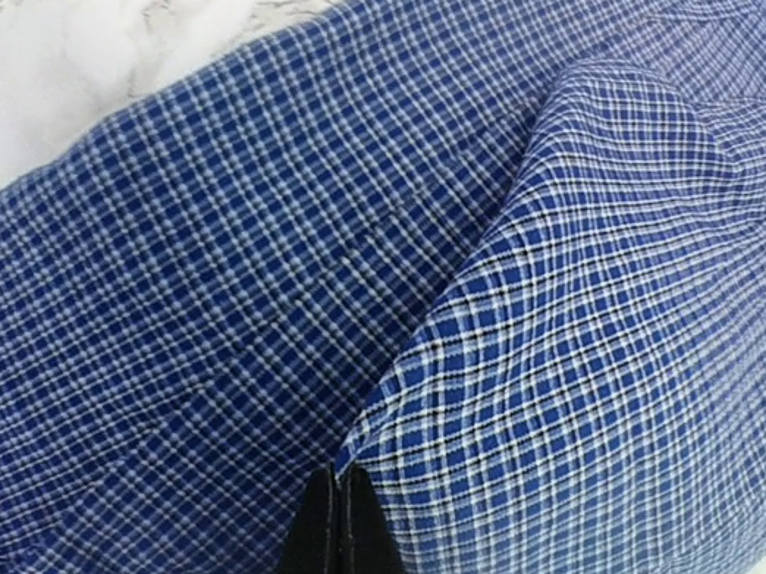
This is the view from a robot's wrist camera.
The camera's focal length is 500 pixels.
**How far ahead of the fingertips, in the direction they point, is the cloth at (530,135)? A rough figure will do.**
0.10 meters

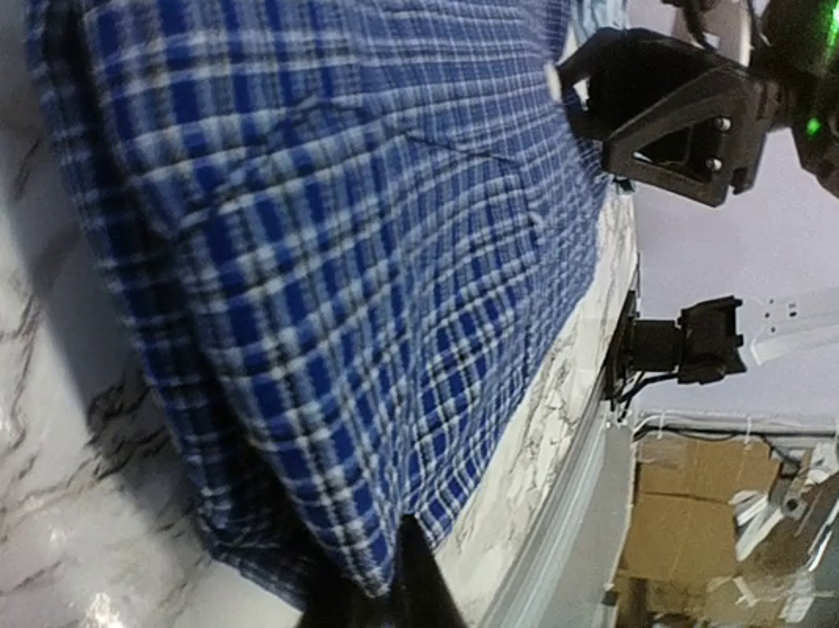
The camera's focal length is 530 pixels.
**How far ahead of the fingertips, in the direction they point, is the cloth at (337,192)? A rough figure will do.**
0.01 meters

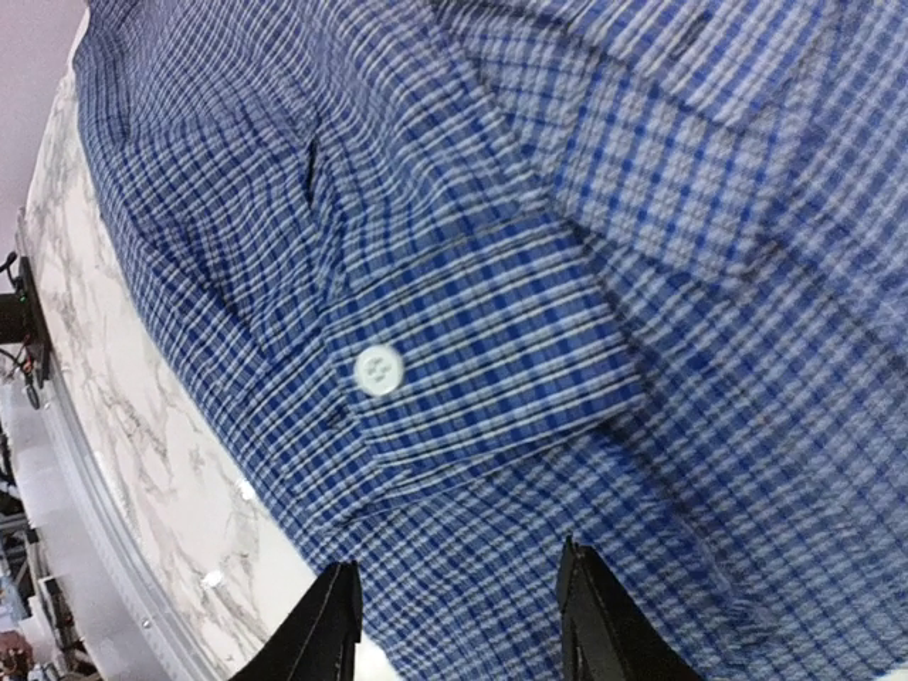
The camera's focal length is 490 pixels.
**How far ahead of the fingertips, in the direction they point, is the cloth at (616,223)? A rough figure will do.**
0.05 meters

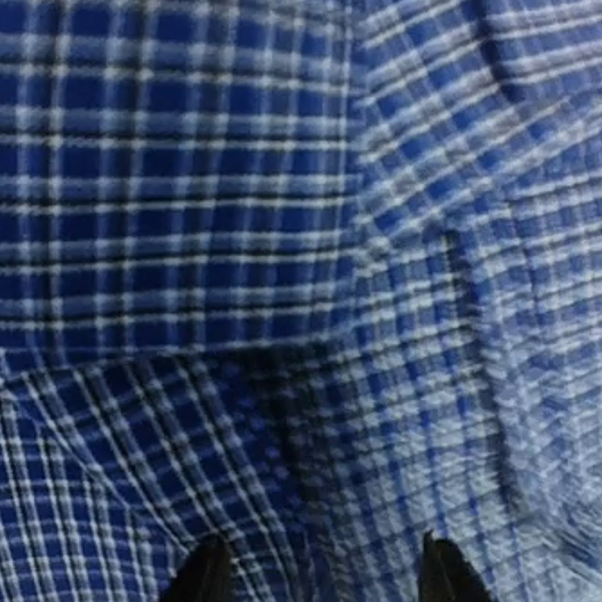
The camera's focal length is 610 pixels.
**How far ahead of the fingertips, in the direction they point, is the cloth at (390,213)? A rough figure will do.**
0.03 meters

